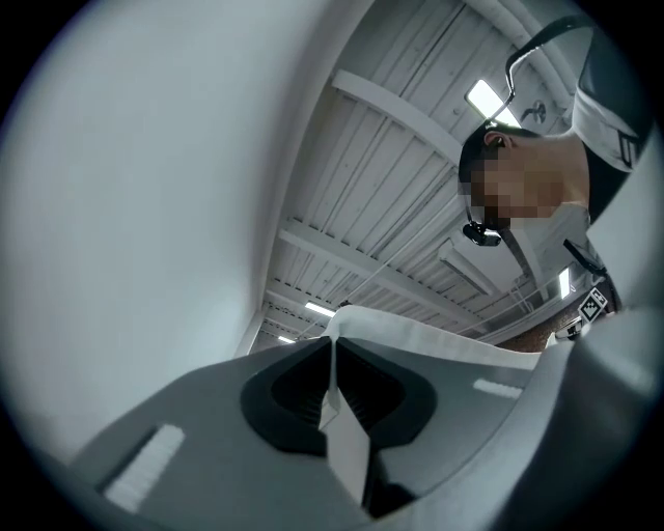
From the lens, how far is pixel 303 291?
3.551m

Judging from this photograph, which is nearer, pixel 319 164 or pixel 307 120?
pixel 307 120

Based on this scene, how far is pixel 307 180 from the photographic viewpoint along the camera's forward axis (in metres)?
1.722

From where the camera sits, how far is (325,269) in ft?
9.224

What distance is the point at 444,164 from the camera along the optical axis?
1258mm

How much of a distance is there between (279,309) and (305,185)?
3946 millimetres

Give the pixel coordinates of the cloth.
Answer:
(436, 337)

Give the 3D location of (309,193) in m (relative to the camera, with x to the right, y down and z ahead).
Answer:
(-0.262, -0.860, 1.838)

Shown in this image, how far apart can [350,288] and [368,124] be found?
2.677 m

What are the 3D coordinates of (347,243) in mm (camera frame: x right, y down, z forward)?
(239, -288, 2291)

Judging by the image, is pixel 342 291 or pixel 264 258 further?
pixel 342 291

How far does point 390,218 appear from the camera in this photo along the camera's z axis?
186.4cm

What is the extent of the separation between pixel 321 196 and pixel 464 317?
3.676m

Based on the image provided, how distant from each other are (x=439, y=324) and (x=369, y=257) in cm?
316.1

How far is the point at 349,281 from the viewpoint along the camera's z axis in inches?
115.84

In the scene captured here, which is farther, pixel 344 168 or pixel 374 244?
pixel 374 244

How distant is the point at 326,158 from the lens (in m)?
1.497

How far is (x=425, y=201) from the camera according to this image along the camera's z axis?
1602mm
